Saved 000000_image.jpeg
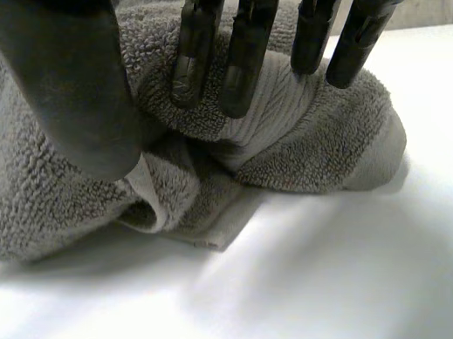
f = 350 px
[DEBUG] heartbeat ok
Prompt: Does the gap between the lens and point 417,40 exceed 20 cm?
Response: yes

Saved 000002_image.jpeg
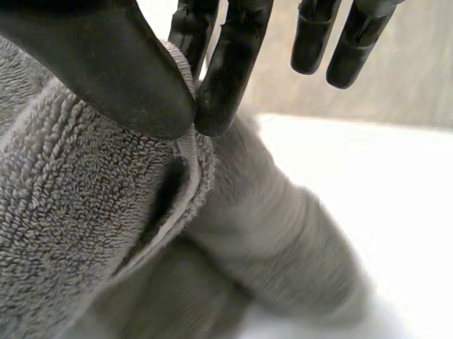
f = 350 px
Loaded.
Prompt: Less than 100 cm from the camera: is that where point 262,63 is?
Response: yes

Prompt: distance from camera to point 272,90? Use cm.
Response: 84.5 cm

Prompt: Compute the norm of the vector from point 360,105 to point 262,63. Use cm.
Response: 25.9 cm

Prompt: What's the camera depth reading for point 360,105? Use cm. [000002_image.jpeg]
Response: 71.1 cm

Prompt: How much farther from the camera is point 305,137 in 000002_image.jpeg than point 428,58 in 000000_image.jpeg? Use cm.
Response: 20.6 cm

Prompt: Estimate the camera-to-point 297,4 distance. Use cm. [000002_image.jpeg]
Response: 73.7 cm

